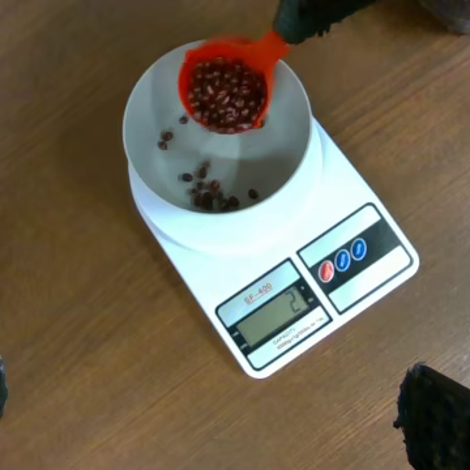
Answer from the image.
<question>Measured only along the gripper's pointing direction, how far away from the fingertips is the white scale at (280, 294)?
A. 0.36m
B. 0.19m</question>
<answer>B. 0.19m</answer>
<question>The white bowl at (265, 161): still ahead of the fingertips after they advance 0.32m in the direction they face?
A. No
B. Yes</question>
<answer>A. No</answer>
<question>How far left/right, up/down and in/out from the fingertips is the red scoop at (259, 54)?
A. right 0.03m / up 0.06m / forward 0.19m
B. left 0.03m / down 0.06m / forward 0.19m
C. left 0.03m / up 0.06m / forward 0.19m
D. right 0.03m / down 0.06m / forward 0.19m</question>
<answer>A. right 0.03m / up 0.06m / forward 0.19m</answer>
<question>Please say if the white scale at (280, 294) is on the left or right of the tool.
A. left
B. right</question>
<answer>B. right</answer>
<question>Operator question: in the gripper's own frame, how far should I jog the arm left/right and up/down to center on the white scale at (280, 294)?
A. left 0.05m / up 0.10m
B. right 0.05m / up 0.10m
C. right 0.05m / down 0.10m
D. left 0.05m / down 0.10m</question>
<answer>C. right 0.05m / down 0.10m</answer>
